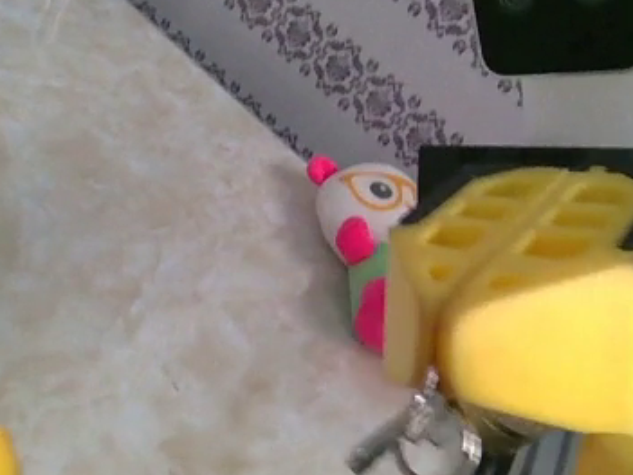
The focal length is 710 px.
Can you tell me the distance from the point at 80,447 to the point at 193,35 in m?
0.560

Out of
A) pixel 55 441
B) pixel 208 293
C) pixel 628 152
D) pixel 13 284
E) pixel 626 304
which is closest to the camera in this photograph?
pixel 626 304

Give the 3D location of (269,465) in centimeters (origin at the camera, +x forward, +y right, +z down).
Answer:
(48.9, -3.2, 15.4)

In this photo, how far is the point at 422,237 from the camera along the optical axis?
14.3cm

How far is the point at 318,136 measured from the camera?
0.823 m

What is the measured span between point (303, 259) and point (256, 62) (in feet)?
0.945

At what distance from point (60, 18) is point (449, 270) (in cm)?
66.6

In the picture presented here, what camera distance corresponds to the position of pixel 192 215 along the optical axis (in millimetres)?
608

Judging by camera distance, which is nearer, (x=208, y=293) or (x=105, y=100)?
(x=208, y=293)

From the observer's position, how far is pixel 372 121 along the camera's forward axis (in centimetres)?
78.5

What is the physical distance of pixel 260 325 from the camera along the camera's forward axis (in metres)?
0.569

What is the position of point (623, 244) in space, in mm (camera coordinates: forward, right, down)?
(124, 53, 1)

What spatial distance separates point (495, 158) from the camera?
0.189 metres

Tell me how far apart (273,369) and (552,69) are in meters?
0.406

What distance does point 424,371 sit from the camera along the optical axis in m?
0.121

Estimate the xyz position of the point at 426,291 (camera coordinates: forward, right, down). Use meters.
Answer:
(0.123, 0.019, 0.009)

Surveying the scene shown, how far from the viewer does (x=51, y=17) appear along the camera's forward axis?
0.683 metres

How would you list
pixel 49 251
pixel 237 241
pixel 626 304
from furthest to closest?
pixel 237 241 → pixel 49 251 → pixel 626 304

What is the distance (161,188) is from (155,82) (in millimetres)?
153

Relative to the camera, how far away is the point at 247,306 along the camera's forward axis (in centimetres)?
57.5

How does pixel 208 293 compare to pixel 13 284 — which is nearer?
pixel 13 284

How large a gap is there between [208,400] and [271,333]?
0.091 metres
